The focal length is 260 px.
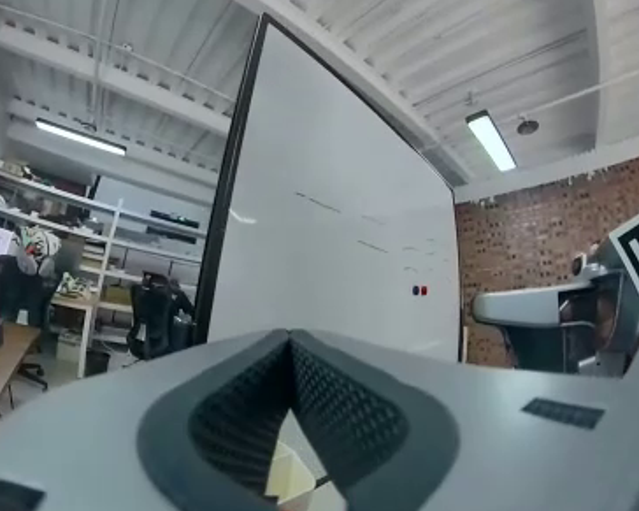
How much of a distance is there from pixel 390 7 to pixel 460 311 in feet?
6.73

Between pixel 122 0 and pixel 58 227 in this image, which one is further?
pixel 58 227

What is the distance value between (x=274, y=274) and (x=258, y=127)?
25.3 cm

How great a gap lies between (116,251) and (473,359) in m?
6.04

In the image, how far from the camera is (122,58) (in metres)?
1.72

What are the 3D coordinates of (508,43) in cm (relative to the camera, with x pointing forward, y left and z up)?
(153.9, -166.4, 164.9)

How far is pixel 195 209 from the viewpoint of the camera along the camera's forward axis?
5.15m

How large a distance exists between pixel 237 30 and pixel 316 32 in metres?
0.69

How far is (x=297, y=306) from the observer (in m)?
0.46

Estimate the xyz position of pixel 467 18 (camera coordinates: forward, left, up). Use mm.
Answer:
(1387, -1207, 1702)

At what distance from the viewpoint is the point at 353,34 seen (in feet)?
5.38

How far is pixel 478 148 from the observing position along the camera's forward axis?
3232 mm

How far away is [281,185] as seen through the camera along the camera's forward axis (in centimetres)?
44.5

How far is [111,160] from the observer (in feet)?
11.40

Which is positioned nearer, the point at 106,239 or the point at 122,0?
the point at 122,0

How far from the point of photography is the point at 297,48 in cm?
49.6

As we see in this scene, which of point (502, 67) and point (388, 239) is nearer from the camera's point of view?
point (388, 239)

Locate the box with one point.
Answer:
[292, 471]
